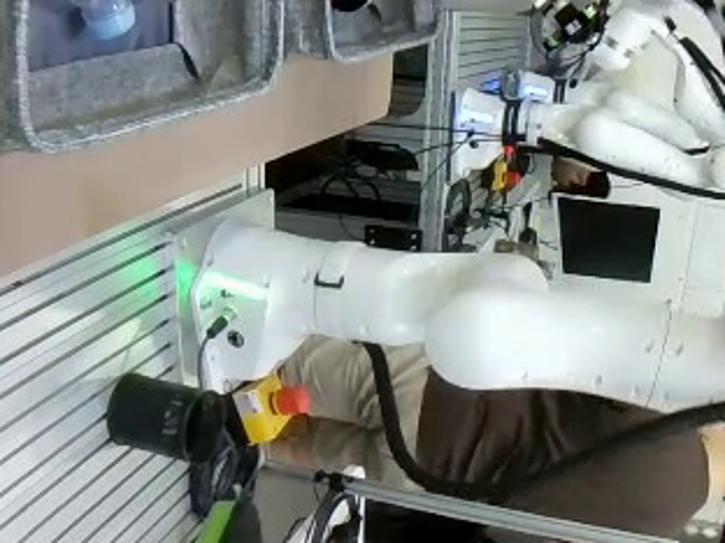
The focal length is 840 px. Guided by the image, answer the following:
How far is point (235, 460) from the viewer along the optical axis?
3.394 feet

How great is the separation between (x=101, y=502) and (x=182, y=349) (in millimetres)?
209

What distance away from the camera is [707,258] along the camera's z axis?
11.230ft

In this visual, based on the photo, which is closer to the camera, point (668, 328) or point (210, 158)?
point (210, 158)

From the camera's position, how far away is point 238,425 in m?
1.038

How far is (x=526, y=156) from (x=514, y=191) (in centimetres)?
11.9

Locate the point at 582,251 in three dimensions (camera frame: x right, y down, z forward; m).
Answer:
(0.782, -0.073, 2.939)

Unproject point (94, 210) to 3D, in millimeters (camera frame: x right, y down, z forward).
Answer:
(-189, -44, 573)

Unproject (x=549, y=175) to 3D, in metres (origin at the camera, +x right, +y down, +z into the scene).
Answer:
(0.641, -0.335, 2.842)

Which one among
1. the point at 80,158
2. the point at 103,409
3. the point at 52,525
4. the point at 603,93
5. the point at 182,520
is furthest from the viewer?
the point at 603,93

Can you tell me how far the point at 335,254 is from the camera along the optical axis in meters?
0.966

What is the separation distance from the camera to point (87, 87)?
53.0 cm

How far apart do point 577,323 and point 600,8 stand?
122.6cm

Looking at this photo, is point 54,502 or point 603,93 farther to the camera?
point 603,93

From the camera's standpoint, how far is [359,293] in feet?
3.072

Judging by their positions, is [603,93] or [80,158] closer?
[80,158]

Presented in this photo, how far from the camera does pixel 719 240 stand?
3.374 meters

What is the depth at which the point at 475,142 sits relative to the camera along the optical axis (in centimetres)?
208.0

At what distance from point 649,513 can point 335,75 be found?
1.105 metres

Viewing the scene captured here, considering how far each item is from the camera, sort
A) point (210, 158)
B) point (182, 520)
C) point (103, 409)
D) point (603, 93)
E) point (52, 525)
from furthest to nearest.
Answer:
point (603, 93) > point (182, 520) > point (103, 409) > point (52, 525) > point (210, 158)

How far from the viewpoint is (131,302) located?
2.868ft

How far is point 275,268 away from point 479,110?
4.132 ft

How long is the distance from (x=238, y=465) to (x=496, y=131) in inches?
50.28
